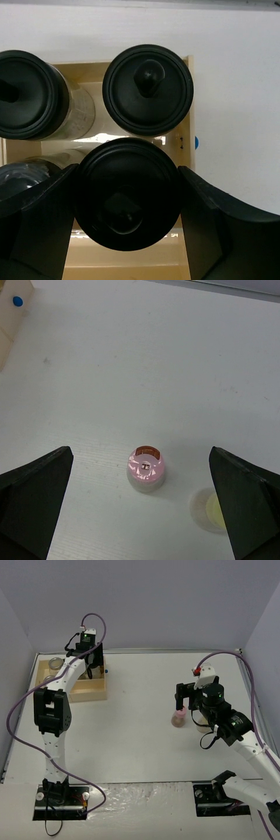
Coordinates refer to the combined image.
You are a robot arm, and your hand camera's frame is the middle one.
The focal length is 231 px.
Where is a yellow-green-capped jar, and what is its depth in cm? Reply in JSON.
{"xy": [208, 510], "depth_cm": 28.8}
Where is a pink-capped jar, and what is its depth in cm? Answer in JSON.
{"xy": [145, 469], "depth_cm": 28.4}
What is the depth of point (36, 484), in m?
0.103
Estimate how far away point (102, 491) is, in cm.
37.7
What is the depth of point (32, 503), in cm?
9.8
